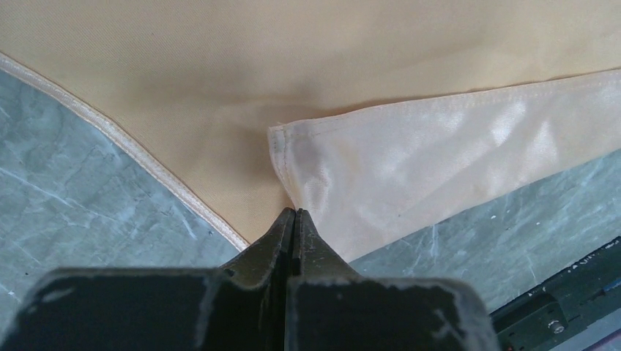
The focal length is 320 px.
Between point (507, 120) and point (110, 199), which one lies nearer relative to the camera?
point (110, 199)

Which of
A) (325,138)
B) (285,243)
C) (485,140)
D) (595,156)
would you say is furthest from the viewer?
(595,156)

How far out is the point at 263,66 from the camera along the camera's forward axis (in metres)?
0.13

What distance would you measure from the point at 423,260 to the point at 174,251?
0.16m

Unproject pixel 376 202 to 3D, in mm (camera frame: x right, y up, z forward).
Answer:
(38, -14, 180)

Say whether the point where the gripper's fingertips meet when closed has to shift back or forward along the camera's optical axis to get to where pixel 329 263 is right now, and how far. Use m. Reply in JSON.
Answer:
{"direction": "back", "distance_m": 0.066}

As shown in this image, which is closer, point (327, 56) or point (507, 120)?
point (327, 56)

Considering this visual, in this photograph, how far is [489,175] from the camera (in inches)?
7.46

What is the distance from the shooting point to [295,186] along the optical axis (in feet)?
0.54

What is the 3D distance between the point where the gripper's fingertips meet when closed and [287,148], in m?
0.03

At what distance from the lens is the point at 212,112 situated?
13.9 cm

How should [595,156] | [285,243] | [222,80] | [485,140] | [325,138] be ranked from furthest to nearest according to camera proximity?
[595,156]
[485,140]
[325,138]
[222,80]
[285,243]

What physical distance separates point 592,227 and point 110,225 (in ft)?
1.11

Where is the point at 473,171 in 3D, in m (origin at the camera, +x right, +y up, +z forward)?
(0.096, 0.004, 0.185)

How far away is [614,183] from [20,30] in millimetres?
345

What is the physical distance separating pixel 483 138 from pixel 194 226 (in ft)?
0.54

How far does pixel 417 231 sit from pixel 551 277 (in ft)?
0.55

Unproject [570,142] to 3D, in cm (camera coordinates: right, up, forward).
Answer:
(15.7, 2.1, 18.9)

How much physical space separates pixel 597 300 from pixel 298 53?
372 mm

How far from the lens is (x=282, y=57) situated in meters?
0.13

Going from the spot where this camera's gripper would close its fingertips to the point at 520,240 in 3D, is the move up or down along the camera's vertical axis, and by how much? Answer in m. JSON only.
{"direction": "down", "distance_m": 0.030}

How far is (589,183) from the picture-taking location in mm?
219

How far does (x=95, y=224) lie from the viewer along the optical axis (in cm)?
15.5

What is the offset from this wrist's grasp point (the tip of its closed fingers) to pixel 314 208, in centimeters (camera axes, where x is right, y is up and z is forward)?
(0.9, 0.1, 2.3)

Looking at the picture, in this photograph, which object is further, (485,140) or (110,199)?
(485,140)

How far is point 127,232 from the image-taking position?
0.529 ft

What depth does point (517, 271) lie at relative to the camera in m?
0.26
